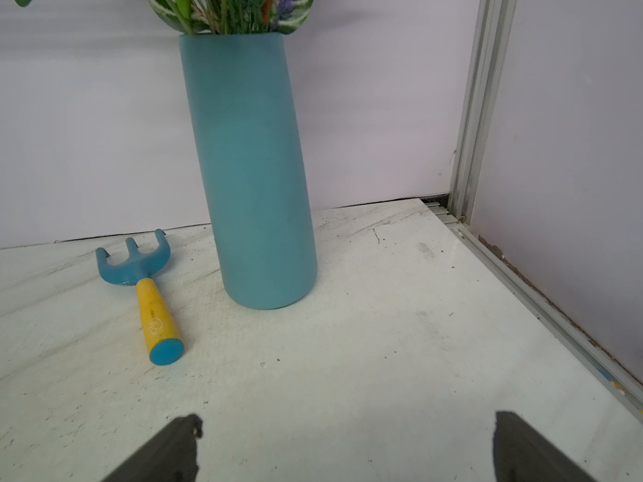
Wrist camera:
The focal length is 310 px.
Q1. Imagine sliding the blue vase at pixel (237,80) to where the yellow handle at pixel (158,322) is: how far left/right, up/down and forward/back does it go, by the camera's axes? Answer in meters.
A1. left by 0.086 m / down by 0.164 m / forward by 0.056 m

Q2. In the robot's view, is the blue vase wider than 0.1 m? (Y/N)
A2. N

